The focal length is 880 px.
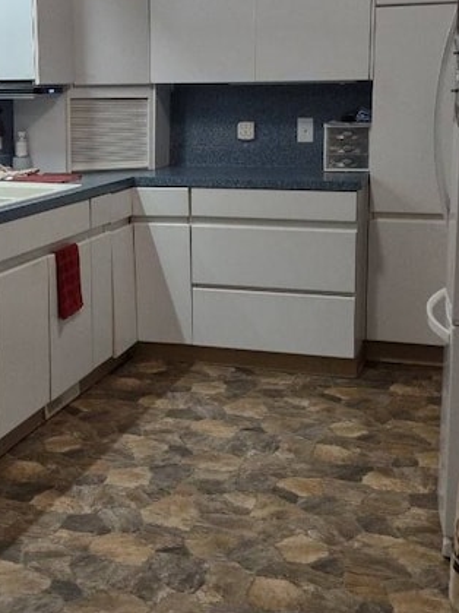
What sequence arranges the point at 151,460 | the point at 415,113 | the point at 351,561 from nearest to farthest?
1. the point at 351,561
2. the point at 151,460
3. the point at 415,113

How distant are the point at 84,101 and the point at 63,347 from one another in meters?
1.40

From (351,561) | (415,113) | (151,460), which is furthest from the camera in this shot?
(415,113)

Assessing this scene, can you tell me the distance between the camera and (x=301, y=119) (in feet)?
14.6

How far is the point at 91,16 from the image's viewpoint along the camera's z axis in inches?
163

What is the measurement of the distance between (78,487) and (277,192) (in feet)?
5.47

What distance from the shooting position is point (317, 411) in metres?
3.71

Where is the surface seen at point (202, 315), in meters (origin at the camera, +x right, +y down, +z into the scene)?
(-0.13, 0.04, 4.21)

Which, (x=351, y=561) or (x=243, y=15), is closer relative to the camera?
(x=351, y=561)

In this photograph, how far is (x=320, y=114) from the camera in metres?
4.44

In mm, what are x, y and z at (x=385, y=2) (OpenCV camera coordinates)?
(703, -1375, 3943)

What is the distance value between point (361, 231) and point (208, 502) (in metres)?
1.66

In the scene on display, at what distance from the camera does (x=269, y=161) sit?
179 inches

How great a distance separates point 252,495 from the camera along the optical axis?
9.67ft

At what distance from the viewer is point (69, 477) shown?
305cm

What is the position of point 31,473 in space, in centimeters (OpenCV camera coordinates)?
(-69, 58, 308)

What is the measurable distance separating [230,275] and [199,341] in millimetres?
368

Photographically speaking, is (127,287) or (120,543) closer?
(120,543)

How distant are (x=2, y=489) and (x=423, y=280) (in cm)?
216

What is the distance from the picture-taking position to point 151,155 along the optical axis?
4.40 m

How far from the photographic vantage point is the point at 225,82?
13.9 ft

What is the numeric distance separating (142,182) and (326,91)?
107cm

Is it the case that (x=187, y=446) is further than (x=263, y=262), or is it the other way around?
(x=263, y=262)
